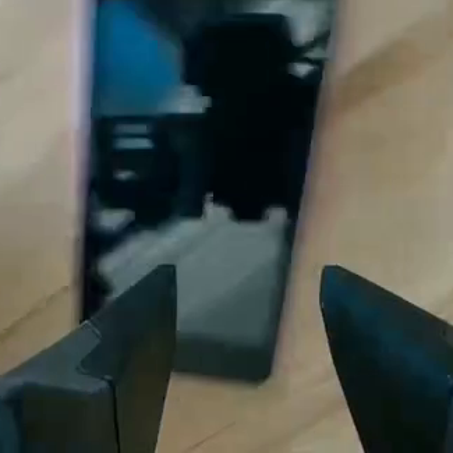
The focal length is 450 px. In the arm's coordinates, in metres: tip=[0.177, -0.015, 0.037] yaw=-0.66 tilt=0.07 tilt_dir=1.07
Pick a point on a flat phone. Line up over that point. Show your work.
Flat phone: at (202, 160)
Going straight down, the gripper lands at: (236, 220)
Gap right in the picture ≈ -0.012 m
Gap up in the picture ≈ 0.021 m
Picture right, in the arm's axes = (cos(yaw), sin(yaw)) = (cos(-0.66), sin(-0.66)) = (0.790, -0.613)
Picture up, in the arm's axes = (-sin(yaw), cos(yaw)) = (0.613, 0.790)
Move = gap right * picture right + gap up * picture up = -0.012 * (0.790, -0.613) + 0.021 * (0.613, 0.790) = (0.003, 0.024) m
Goal = tip + move = (0.177, -0.015) + (0.003, 0.024) = (0.180, 0.009) m
Length of the move = sqrt(0.003^2 + 0.024^2) = 0.024 m
Lined up before moving (within 0.02 m)? 0.024 >= 0.02, so no
